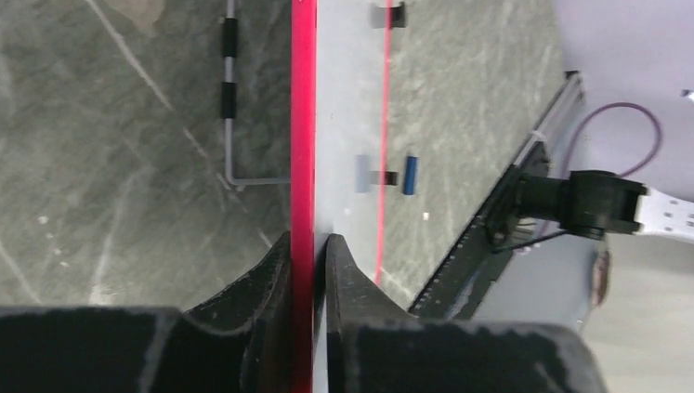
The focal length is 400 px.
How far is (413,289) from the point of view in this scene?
0.479 m

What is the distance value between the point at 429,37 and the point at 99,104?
33.7 centimetres

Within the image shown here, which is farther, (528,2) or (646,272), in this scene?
(646,272)

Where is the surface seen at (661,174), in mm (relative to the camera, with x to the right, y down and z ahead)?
(599, -43, 783)

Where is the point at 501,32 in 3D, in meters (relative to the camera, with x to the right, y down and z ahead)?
(0.206, -0.220, 0.542)

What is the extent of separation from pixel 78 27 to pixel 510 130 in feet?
1.770

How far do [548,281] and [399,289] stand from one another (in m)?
0.445

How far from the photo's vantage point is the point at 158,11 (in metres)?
0.251

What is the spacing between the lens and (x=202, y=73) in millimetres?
276

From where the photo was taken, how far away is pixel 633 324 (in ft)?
3.310

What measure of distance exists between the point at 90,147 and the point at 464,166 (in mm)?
420

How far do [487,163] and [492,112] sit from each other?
0.068m

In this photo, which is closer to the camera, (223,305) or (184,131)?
(223,305)

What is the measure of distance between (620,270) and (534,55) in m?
0.692

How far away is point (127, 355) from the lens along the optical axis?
0.102 ft

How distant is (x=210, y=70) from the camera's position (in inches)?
11.00

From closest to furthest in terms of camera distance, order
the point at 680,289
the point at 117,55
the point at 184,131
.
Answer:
the point at 117,55
the point at 184,131
the point at 680,289

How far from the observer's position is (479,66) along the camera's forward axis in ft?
1.696

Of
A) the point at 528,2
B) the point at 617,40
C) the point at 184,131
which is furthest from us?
the point at 617,40

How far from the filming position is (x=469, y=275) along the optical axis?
1.832 feet

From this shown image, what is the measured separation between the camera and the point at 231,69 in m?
0.290

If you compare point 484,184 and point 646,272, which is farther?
point 646,272

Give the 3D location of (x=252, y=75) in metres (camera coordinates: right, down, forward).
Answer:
(-0.072, -0.092, 0.301)
